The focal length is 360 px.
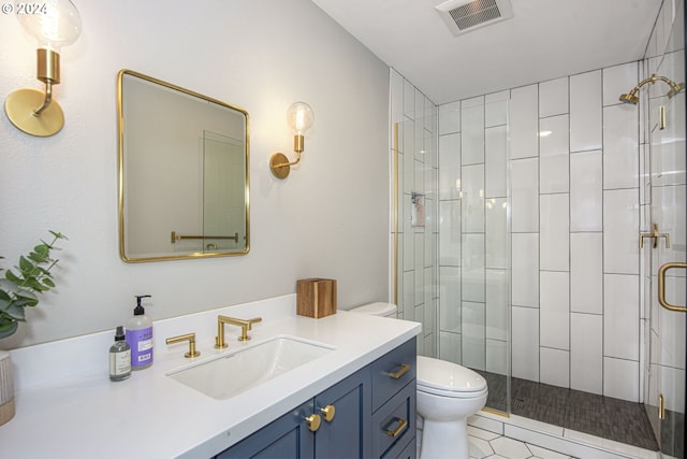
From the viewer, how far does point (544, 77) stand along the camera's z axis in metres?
2.74

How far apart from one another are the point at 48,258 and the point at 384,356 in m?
1.05

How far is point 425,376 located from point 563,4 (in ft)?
6.75

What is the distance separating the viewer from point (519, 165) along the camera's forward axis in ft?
9.54

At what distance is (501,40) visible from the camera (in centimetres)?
219

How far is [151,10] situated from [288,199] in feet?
2.75

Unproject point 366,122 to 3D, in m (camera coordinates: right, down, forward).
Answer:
(0.14, -0.67, 2.24)

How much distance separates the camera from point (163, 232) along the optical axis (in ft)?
3.89

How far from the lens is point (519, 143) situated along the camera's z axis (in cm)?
290

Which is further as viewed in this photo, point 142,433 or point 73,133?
point 73,133

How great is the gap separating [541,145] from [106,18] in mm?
2862

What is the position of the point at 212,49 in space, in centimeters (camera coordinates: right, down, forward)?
(-49, -67, 133)

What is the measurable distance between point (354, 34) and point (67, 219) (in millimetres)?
1808

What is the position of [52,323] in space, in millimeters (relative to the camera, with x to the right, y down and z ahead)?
(-756, 242, 927)

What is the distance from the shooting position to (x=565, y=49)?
2.32 meters

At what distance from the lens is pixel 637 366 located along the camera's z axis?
2.46 m

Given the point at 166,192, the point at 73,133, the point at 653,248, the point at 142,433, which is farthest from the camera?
the point at 653,248

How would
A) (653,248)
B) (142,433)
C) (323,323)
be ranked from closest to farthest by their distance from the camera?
(142,433)
(323,323)
(653,248)

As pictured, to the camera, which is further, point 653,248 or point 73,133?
point 653,248

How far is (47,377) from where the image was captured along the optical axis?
0.90 meters

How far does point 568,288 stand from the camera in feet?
8.86

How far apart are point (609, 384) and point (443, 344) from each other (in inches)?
46.6

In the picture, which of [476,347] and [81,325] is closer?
[81,325]
